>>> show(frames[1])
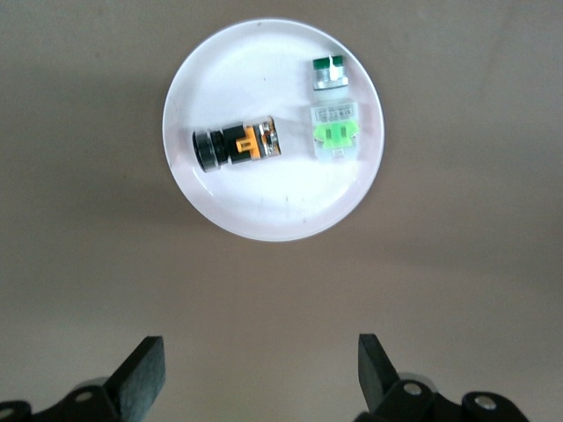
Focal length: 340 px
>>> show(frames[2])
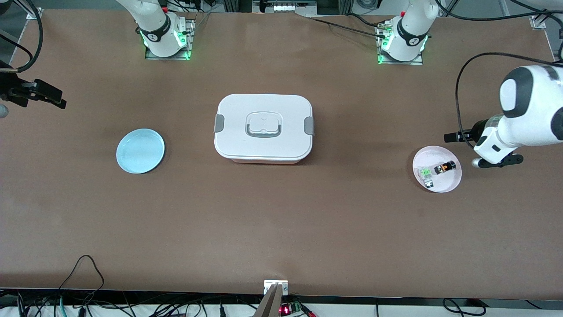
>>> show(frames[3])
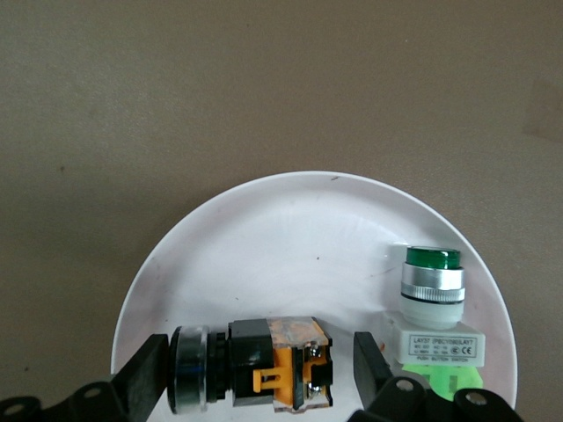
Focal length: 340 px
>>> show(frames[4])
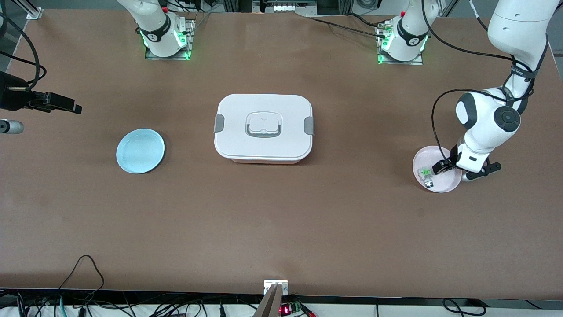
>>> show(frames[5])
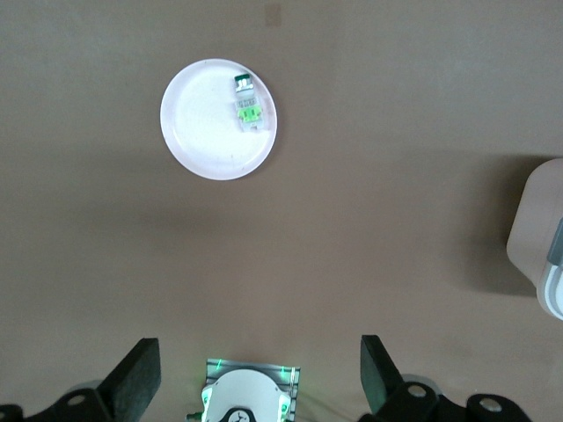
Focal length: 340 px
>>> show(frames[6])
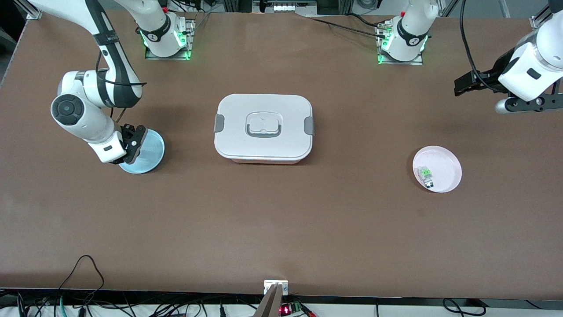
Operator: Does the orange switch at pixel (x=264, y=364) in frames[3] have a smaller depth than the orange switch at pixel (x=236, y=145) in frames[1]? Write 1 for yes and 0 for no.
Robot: 1
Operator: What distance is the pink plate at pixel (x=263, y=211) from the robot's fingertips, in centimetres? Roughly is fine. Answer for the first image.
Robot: 18 centimeters
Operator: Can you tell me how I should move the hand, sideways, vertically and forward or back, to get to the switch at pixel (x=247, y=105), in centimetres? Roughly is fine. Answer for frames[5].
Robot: 5 centimeters left, then 20 centimeters up, then 37 centimeters forward
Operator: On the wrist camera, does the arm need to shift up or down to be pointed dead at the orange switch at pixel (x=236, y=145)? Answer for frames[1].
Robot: up
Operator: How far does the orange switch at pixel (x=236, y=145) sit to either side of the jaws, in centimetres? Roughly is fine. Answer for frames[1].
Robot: 3 centimeters left
